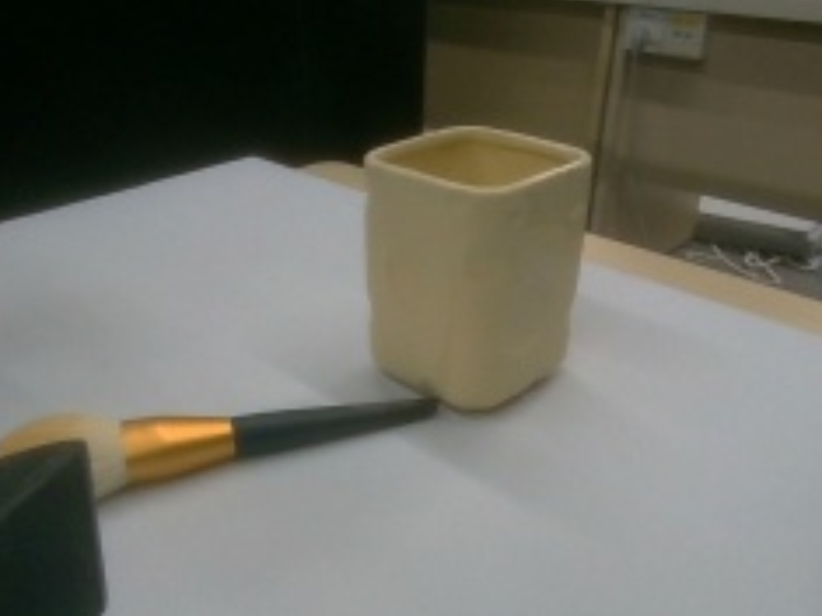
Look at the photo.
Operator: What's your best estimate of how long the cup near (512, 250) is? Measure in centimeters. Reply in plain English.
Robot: That's around 13.9 centimeters.
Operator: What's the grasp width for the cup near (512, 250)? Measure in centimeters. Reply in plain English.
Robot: Something like 9.6 centimeters.
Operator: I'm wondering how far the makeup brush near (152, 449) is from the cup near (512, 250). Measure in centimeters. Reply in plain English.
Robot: That's roughly 16.9 centimeters.
